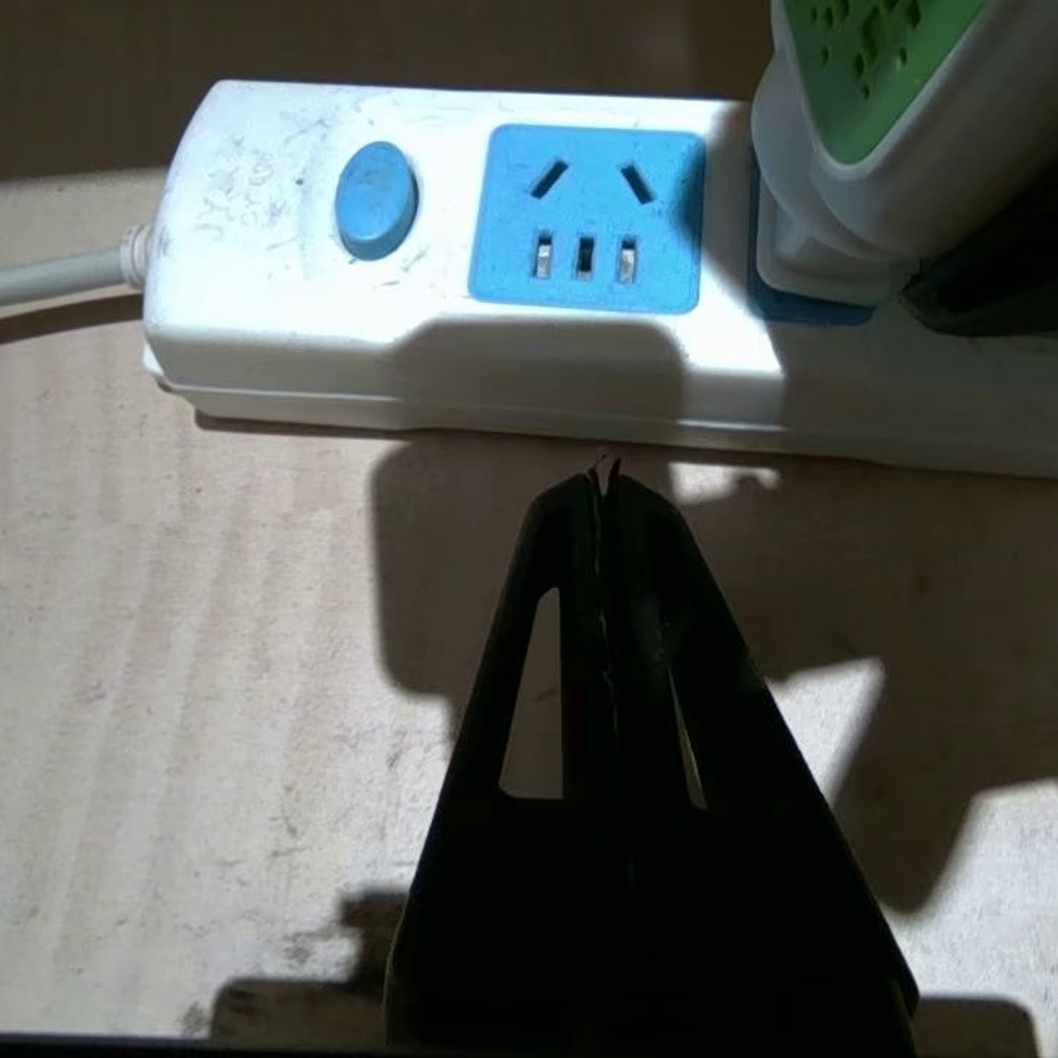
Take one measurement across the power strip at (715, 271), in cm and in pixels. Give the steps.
Physical span ≈ 5.1 cm
Edges: (703, 447), (727, 102)
Span in the image = √((727 - 703)² + (447 - 102)²) = 346 px
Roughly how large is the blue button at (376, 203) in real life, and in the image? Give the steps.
Physical span ≈ 1.8 cm
Edges: (369, 261), (384, 143)
Span in the image = √((384 - 369)² + (261 - 143)²) = 119 px
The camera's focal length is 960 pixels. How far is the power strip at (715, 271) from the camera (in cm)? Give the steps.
Depth = focal length · physical span / span in the image = 960 · 5.1 / 346 = 14.2 cm
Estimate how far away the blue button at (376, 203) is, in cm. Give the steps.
Depth = focal length · physical span / span in the image = 960 · 1.8 / 119 = 14.5 cm
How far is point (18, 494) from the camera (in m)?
0.17
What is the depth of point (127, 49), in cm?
20.7
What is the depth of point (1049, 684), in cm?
14.3
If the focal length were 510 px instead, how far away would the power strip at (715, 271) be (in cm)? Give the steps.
Depth = focal length · physical span / span in the image = 510 · 5.1 / 346 = 7.5 cm
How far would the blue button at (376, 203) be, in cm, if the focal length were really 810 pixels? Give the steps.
Depth = focal length · physical span / span in the image = 810 · 1.8 / 119 = 12.3 cm
